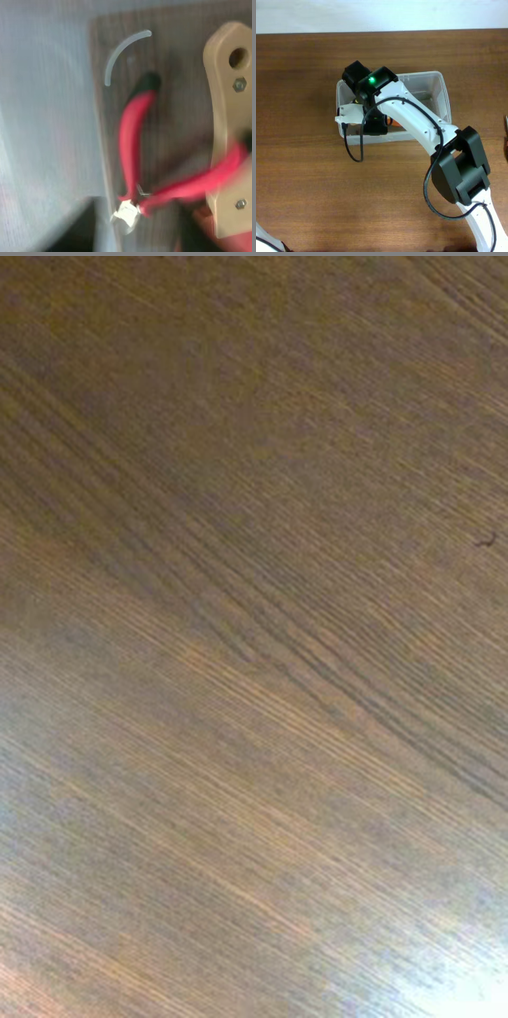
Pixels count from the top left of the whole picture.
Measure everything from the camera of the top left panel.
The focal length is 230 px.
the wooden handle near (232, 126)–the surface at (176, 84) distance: 3.8 cm
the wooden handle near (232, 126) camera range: 11.4 cm
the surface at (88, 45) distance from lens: 12.9 cm
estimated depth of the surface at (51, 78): 13.7 cm
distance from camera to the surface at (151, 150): 14.3 cm
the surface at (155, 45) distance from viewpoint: 12.5 cm
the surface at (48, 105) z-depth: 14.3 cm
